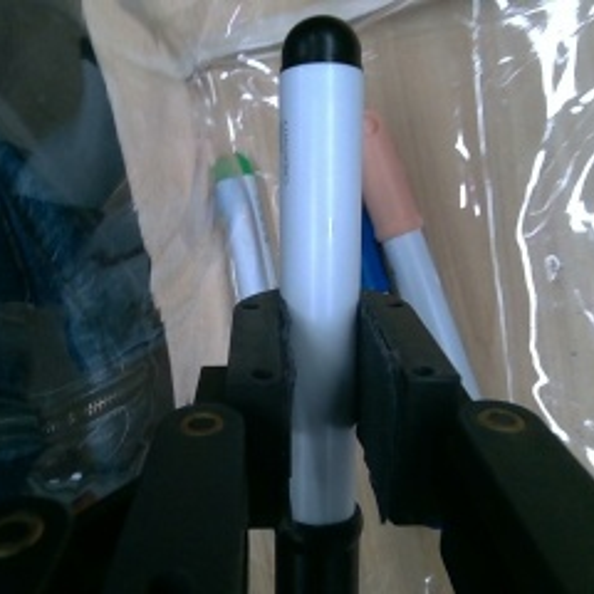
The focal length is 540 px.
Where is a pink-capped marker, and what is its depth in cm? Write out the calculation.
Position in the image: (389, 204)
Edges: (389, 266), (429, 251)
Span in the image = √((429 - 389)² + (266 - 251)²) = 43 px
Physical span ≈ 1.4 cm
Depth = focal length · physical span / span in the image = 540 · 1.4 / 43 = 17.6 cm
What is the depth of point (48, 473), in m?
0.23
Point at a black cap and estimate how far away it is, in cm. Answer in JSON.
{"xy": [320, 43], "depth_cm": 9.4}
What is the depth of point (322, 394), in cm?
10.1
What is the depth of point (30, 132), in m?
0.27
